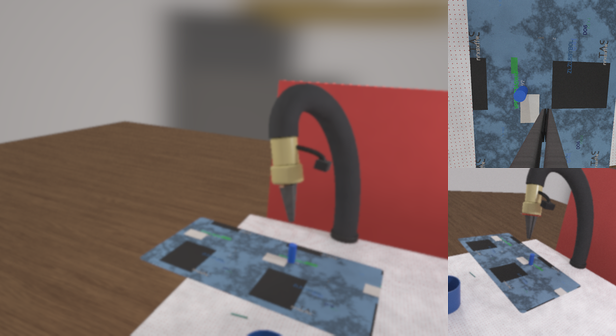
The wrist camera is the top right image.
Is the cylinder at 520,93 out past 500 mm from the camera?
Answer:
No.
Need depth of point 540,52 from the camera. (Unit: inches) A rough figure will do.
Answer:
About 11 in.
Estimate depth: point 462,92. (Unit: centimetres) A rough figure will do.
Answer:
About 31 cm.
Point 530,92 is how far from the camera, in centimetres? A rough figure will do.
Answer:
About 30 cm.
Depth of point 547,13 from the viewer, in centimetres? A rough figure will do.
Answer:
About 27 cm.
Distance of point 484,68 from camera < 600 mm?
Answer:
Yes.
